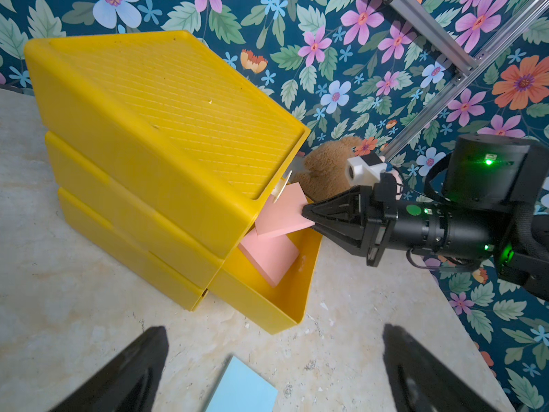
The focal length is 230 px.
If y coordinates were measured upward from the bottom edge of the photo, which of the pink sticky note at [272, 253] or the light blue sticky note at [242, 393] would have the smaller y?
the light blue sticky note
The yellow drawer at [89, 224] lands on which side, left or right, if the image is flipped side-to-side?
right
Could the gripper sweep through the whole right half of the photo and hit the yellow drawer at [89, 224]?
no
